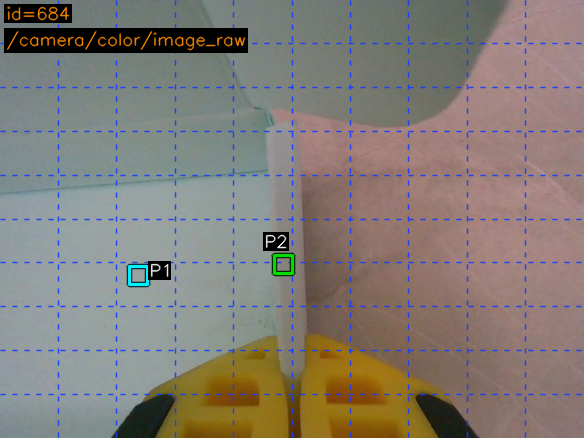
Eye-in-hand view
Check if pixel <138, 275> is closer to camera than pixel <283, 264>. No
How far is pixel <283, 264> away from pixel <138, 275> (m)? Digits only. 0.077
